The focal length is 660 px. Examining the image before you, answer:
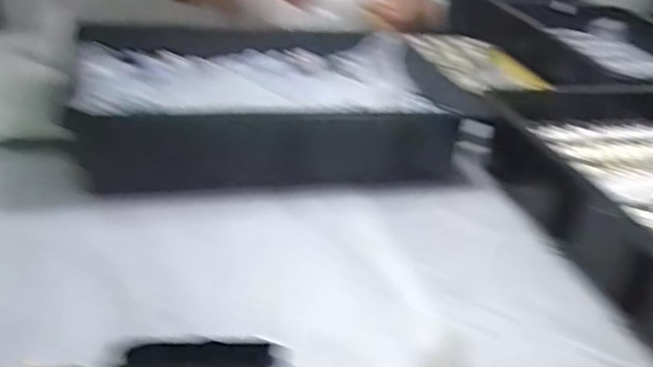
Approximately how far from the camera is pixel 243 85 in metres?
0.927

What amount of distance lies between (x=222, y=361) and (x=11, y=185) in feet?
0.831

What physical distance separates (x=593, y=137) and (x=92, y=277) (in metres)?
0.586

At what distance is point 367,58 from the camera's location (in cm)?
91.2

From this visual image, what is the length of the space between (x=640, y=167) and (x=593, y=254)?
206 mm

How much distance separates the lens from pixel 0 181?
568 mm

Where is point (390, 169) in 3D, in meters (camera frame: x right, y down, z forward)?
(0.071, -0.015, 0.714)

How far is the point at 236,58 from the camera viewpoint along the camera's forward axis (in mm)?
906

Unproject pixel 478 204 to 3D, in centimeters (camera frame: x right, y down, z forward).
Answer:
(16.5, 2.3, 69.9)

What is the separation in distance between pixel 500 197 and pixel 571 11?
0.696 metres

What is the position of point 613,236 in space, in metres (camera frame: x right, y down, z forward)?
(0.251, 0.046, 0.553)

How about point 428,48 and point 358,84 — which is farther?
point 428,48

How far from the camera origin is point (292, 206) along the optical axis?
64.3cm

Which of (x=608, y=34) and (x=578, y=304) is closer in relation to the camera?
(x=578, y=304)

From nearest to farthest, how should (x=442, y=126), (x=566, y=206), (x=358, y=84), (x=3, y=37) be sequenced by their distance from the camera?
1. (x=566, y=206)
2. (x=442, y=126)
3. (x=358, y=84)
4. (x=3, y=37)

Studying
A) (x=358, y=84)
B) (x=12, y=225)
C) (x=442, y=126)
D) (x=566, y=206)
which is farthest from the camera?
(x=358, y=84)

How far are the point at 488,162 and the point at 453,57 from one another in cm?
38.9

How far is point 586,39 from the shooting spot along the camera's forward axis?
1236 mm

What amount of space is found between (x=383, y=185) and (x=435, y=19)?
0.740 metres

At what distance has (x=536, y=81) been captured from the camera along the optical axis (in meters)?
1.089

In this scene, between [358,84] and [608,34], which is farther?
[608,34]

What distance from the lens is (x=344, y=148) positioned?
0.683m

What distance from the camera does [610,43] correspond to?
3.995 ft
